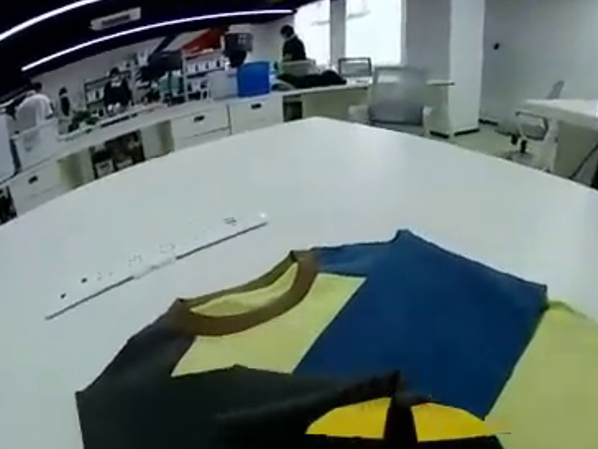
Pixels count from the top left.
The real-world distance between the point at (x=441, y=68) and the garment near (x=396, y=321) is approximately 4.444 meters.
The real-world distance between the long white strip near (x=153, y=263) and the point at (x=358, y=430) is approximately 0.329 meters.
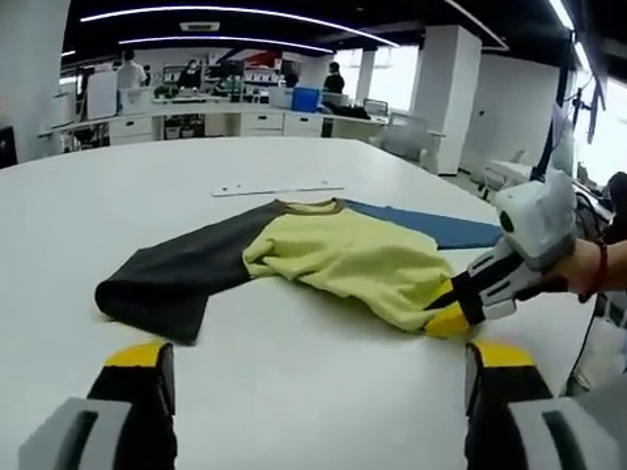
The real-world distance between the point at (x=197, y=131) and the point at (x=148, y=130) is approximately 2.723 meters.
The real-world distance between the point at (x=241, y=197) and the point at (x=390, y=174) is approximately 0.482 meters.
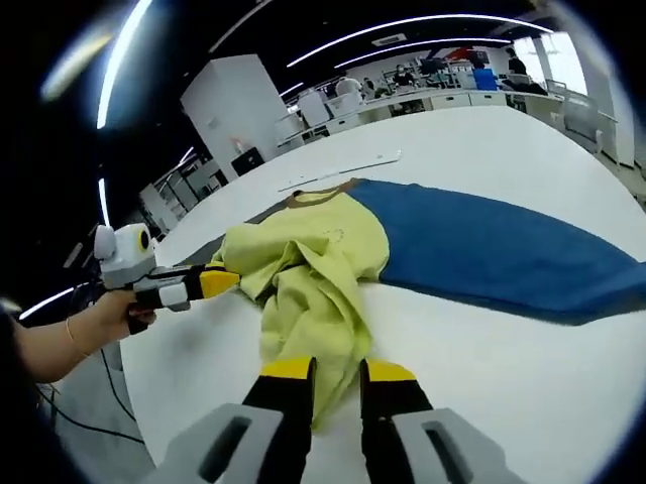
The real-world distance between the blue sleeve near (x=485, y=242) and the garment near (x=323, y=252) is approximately 0.138 meters.
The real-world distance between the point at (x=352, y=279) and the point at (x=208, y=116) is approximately 3.359 meters.
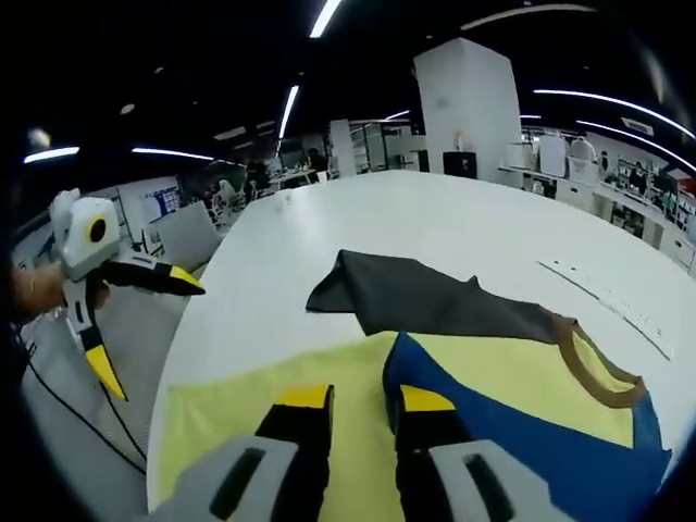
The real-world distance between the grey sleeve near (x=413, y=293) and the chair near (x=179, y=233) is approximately 1.743 meters.
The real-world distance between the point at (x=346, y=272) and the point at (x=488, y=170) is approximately 2.646 meters.
